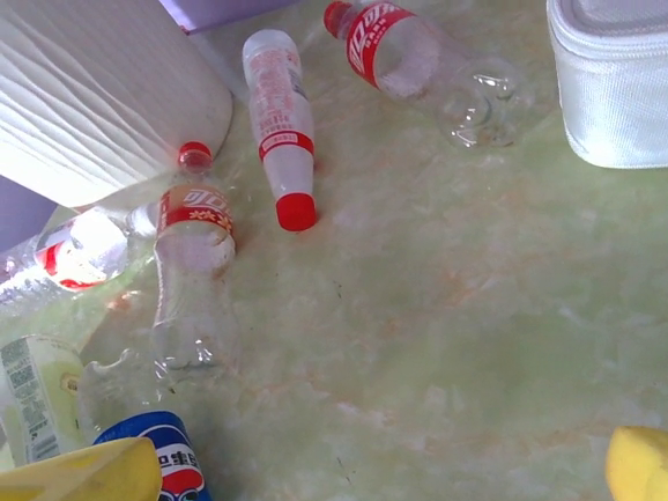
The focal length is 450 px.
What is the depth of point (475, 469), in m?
0.235
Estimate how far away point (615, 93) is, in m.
0.223
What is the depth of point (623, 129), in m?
0.242
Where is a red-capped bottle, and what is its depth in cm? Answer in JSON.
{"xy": [281, 127], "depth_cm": 36.7}
